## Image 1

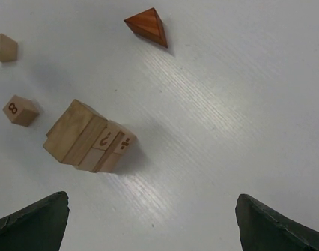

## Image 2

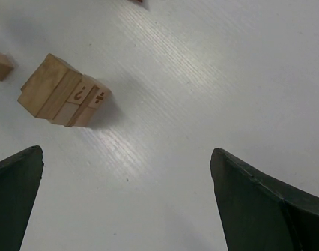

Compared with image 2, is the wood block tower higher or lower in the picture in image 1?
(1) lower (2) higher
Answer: 1
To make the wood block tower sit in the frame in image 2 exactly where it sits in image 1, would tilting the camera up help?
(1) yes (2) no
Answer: 1
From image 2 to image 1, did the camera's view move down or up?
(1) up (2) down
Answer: 1
